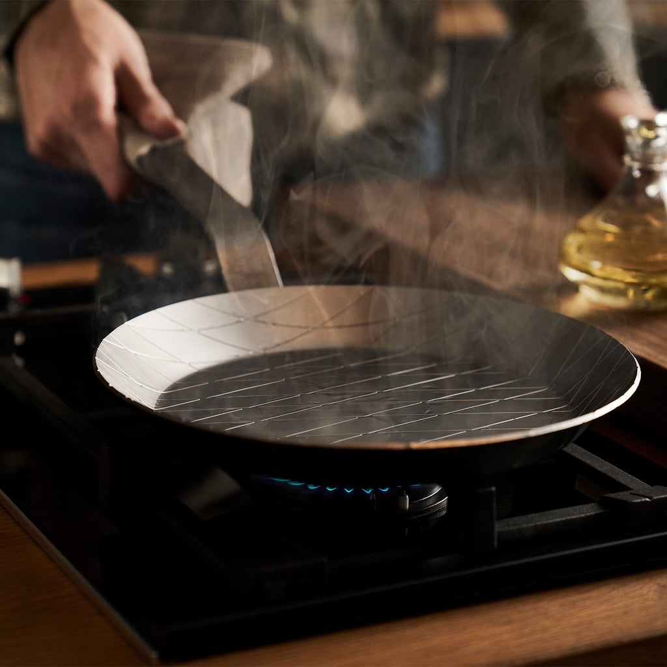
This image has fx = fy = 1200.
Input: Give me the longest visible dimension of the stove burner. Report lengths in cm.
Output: 9.3 centimeters
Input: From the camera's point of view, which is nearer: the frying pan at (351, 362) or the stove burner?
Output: the stove burner
